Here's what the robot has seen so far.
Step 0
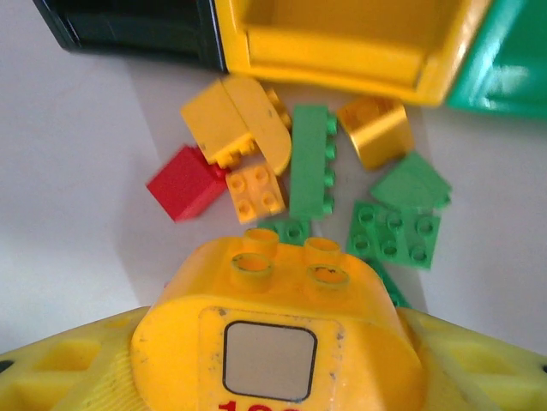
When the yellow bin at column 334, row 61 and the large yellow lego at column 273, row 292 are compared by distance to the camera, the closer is the large yellow lego.
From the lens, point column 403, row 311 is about 89 mm away.
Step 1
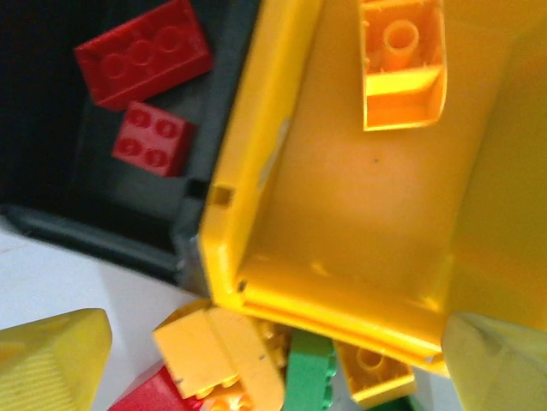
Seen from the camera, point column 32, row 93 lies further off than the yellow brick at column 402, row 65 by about 22 mm.
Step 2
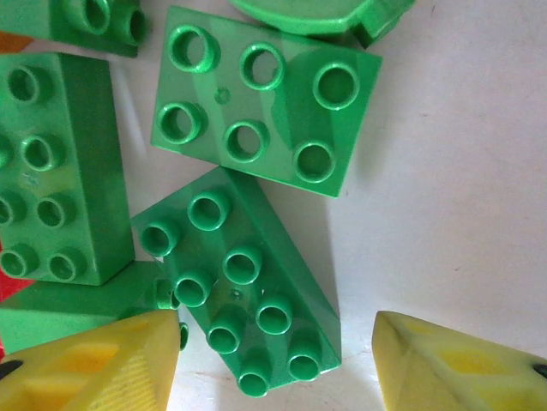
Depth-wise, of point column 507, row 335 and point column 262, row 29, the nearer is point column 262, row 29.
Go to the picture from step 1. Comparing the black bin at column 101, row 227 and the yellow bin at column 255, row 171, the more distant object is the black bin.
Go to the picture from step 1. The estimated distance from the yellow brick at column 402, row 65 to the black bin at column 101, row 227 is 155 mm.
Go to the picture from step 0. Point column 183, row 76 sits 238 mm from the camera.
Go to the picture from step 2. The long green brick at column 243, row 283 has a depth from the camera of 83 mm.
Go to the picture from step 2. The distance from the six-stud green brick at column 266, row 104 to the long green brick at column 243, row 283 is 43 mm.
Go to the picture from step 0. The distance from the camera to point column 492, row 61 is 150 mm.
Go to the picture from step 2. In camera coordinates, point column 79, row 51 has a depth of 97 mm.
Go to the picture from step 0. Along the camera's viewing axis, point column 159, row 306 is 67 mm out.
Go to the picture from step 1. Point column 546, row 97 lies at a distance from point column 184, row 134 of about 161 mm.
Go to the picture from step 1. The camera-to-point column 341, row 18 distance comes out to 175 mm.
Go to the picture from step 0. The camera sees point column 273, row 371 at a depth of 68 mm.
